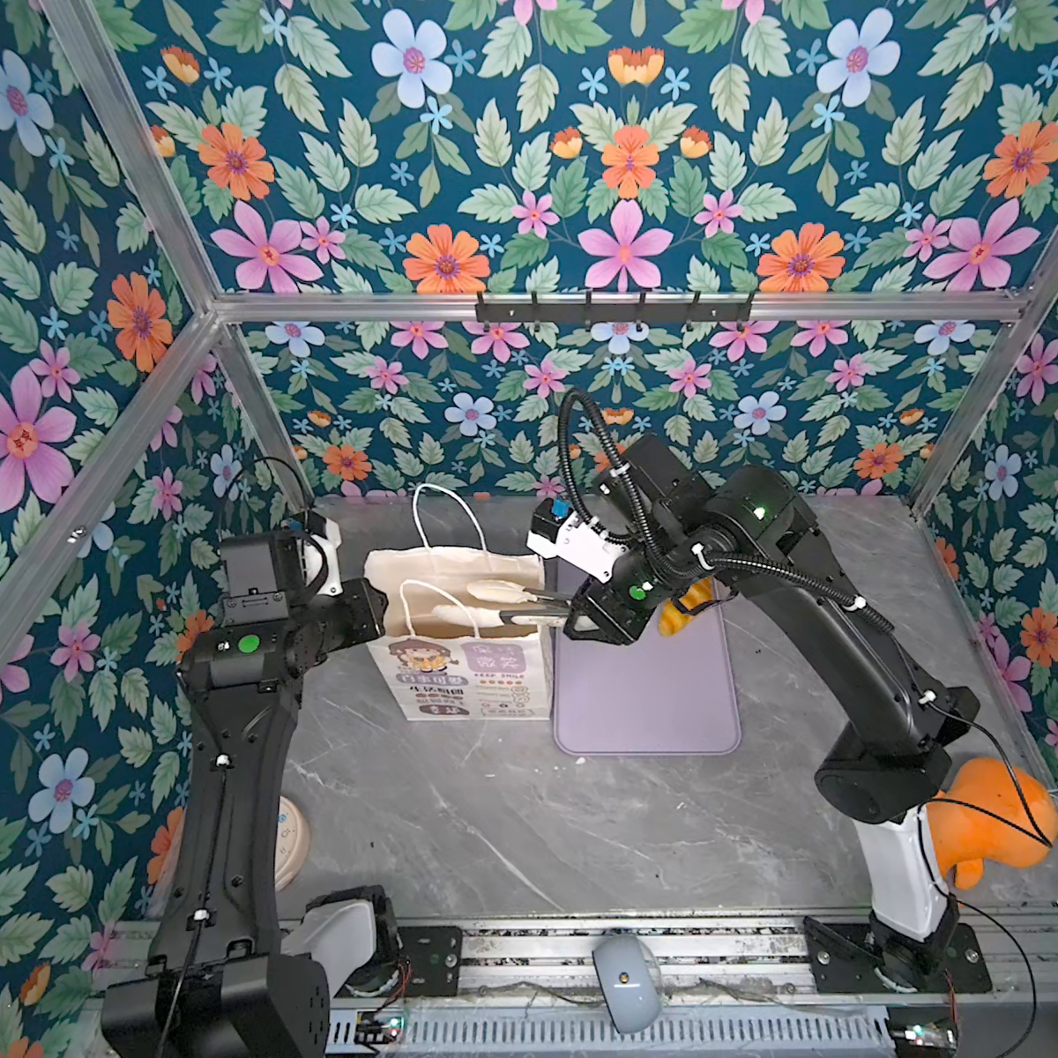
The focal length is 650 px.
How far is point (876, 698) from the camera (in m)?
0.48
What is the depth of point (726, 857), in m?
0.84
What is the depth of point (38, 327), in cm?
67.8
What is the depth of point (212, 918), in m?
0.39
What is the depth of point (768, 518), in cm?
46.6
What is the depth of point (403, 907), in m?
0.81
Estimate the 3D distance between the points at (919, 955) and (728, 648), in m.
0.46
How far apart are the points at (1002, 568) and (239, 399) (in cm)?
127.1
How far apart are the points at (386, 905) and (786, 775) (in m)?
0.54
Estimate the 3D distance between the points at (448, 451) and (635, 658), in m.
0.51
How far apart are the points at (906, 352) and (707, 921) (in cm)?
89.0
